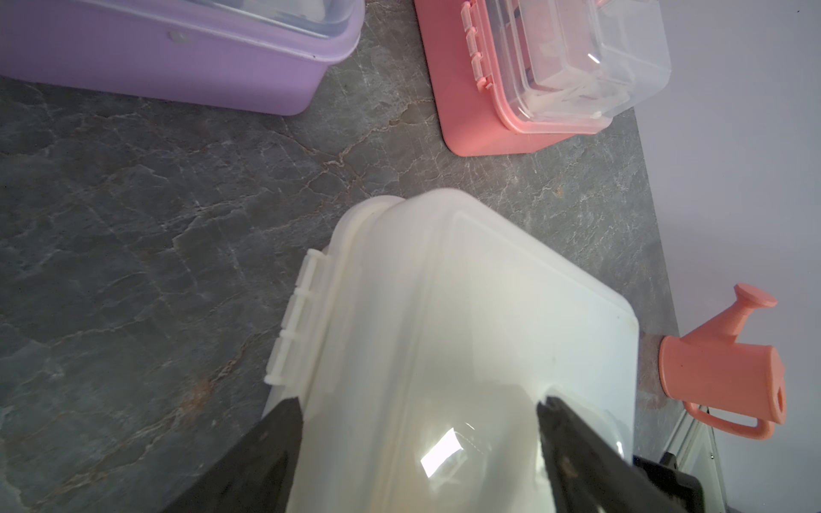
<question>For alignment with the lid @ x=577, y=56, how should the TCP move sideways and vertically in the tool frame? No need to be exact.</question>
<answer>Right 0.10 m; up 0.11 m</answer>
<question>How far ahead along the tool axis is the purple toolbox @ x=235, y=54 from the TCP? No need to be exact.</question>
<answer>0.08 m</answer>
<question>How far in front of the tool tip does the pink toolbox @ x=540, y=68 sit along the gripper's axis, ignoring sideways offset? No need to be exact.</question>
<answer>0.16 m</answer>
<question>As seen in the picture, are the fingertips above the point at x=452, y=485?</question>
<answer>Yes</answer>
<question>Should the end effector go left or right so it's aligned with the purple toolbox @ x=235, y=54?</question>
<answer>Left</answer>
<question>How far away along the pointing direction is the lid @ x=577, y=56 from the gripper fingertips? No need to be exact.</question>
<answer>0.14 m</answer>
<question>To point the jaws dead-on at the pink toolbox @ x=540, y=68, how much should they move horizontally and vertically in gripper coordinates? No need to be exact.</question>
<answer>Right 0.08 m; up 0.10 m</answer>
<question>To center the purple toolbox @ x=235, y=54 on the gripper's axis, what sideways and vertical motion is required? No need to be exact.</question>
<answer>Left 0.08 m; up 0.10 m</answer>
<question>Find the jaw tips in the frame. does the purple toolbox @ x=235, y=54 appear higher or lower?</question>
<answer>Higher</answer>
